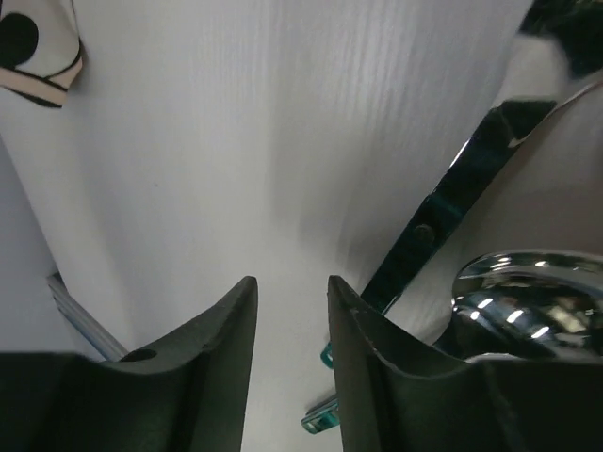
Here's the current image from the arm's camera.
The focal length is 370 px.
The spoon bowl at (528, 292) and the spot at (168, 142): which of them is farther from the lens?
Answer: The spot at (168, 142)
Please estimate how far the spoon bowl at (528, 292) lies from the spot at (551, 376). In cm, please.
Answer: 7.1 cm
Give the depth of the spot at (551, 376) relative to the camera. In cm, please.
Answer: 3.3 cm
does the spot at (393, 338) exceed 5 cm in distance from the camera
True or false?
Answer: True
Estimate the distance from the camera to the spot at (205, 323). In cm, please.
Answer: 9.3 cm
What distance is the spot at (390, 164) from the camera at, in cm?
Answer: 11.3 cm
Could you estimate how far the spot at (476, 345) is from the camera, in cm?
Answer: 11.2 cm
Can you tell how far the spot at (478, 168) is from the camera, in cm?
Answer: 9.7 cm
